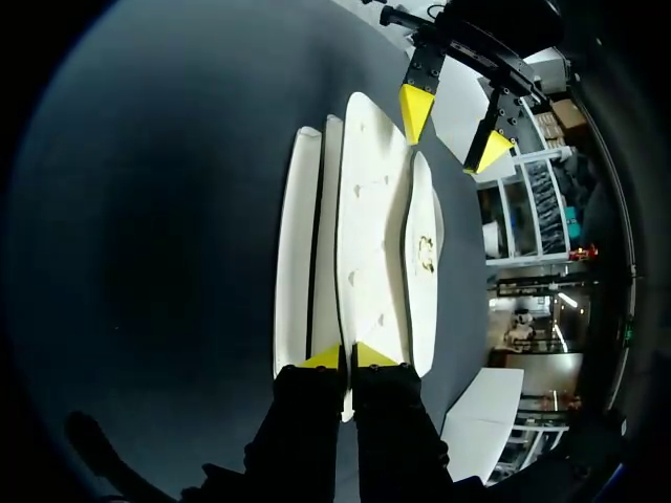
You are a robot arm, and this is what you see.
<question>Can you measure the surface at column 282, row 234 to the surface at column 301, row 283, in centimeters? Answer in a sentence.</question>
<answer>A string stretched from the surface at column 282, row 234 to the surface at column 301, row 283 would measure 3.6 cm.</answer>
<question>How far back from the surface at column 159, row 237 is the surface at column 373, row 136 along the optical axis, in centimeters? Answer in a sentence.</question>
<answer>Seen from the camera, the surface at column 373, row 136 lies further off than the surface at column 159, row 237 by about 4.4 cm.</answer>
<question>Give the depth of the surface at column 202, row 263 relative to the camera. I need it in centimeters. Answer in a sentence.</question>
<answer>The surface at column 202, row 263 lies at roughly 10.8 cm from the camera.</answer>
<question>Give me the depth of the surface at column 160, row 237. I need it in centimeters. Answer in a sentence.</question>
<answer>Looking through the camera, the surface at column 160, row 237 is about 9.0 cm away.</answer>
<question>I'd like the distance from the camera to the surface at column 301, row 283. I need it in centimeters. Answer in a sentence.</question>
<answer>Relative to the camera, the surface at column 301, row 283 sits at a depth of 14.8 cm.</answer>
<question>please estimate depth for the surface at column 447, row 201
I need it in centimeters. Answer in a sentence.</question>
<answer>Measured from the camera, the surface at column 447, row 201 is 36.6 cm away.</answer>
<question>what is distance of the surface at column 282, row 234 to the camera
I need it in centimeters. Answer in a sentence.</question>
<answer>The camera sees the surface at column 282, row 234 at a depth of 14.4 cm.</answer>
